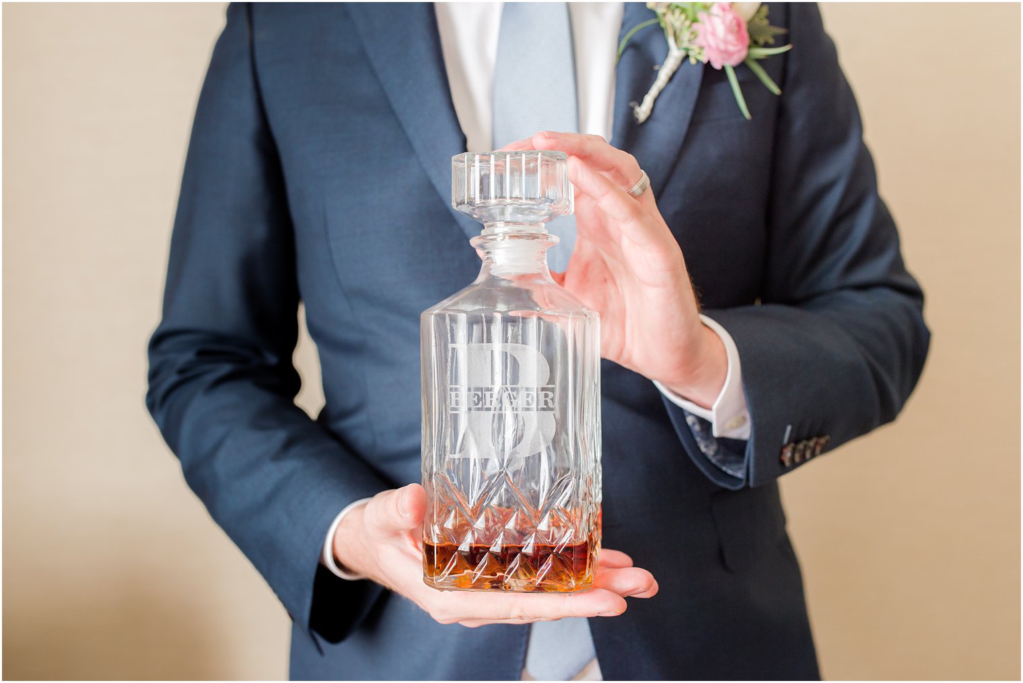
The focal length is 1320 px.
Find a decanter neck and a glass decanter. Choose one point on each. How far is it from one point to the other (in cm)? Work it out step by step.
Decanter neck: at (513, 249), depth: about 70.2 cm
Glass decanter: at (511, 397), depth: about 69.0 cm
Offset in the image plane: about 7.8 cm
Depth offset = 70.2 - 69.0 = 1.2 cm
Straight-line distance = sqrt(offset in the image plane^2 + depth offset^2) = sqrt(7.8^2 + 1.2^2) = 7.9 cm
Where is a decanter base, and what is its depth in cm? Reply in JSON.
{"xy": [511, 568], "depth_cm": 69.3}
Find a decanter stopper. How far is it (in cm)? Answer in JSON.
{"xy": [511, 186], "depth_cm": 68.5}
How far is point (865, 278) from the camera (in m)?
0.985
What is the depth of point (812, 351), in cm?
88.0
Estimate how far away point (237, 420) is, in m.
0.943
